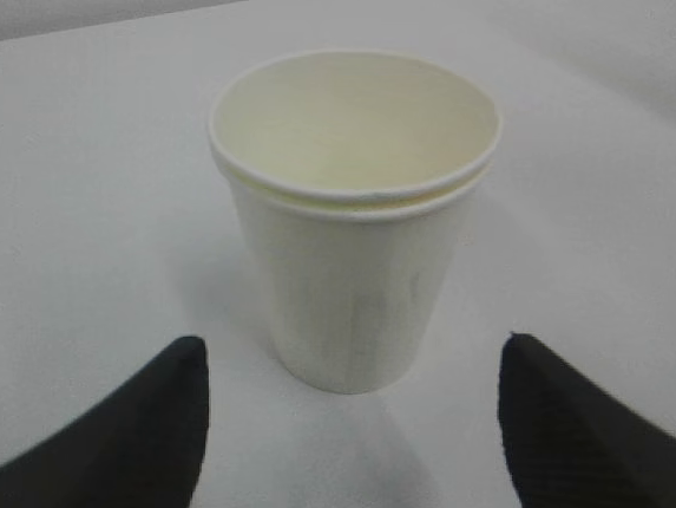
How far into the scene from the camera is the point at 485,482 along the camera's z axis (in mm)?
168

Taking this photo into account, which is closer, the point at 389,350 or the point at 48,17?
the point at 389,350

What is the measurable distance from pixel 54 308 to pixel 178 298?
0.143 feet

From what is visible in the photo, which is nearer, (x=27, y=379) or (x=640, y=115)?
(x=27, y=379)

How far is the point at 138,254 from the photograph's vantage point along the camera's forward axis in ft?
0.770

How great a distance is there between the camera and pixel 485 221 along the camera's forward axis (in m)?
0.251

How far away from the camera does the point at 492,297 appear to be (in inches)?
8.64

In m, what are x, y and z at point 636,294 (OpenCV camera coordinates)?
(0.112, 0.015, 0.220)

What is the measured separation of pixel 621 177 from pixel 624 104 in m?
0.075

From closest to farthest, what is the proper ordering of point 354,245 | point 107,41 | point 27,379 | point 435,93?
point 354,245
point 435,93
point 27,379
point 107,41

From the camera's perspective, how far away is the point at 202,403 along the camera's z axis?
11.6 centimetres

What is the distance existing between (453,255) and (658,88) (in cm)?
20.3

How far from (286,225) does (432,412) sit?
85 millimetres

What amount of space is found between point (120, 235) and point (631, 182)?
0.231 m

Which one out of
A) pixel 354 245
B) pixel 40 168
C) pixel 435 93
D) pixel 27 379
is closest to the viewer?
pixel 354 245

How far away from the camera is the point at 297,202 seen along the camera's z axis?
0.129 meters

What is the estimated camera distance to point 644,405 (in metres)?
0.186

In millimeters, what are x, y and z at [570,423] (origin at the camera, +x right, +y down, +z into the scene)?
(34, 25, 88)

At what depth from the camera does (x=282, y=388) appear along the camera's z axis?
0.191 meters

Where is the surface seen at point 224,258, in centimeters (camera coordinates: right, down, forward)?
(-4.6, 0.2, 23.4)

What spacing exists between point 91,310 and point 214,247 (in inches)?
2.01

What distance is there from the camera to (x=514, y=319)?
211 mm

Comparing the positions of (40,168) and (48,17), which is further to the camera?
(48,17)
